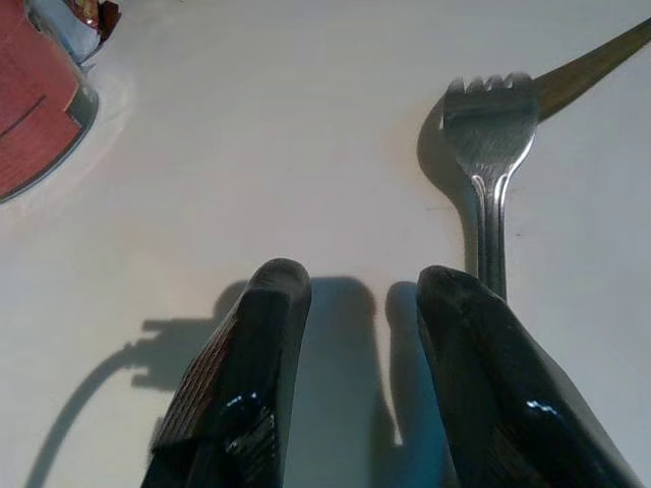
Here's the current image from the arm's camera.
Could you tell me how far apart pixel (x=37, y=146) and pixel (x=411, y=385) really are in millimetres? Just the number.
218
Could you tell me how far apart pixel (x=247, y=388) and pixel (x=449, y=126) really are in millimetres? Just the number.
105
Could you tell me how far apart pixel (x=156, y=137) and pixel (x=94, y=366) really are in millimetres? Just the number.
118
What's farther from the viewpoint: pixel (x=148, y=157) or pixel (x=411, y=385)?
pixel (x=148, y=157)
I'd like the distance from the camera to pixel (x=247, y=388). Report lengths in millimetres. Just the number.
60
